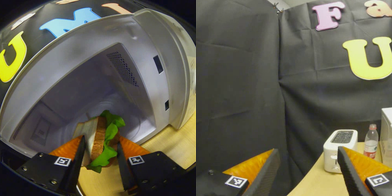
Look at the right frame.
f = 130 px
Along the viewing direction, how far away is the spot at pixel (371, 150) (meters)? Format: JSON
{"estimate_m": 0.44}
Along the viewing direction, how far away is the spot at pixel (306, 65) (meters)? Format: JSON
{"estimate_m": 0.88}
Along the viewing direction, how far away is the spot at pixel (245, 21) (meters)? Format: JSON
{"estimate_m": 0.70}
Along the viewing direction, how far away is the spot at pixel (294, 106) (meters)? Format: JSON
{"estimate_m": 0.93}
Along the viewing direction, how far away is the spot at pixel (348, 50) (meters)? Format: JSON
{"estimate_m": 0.74}
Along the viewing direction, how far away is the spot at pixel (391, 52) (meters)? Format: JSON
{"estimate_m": 0.59}
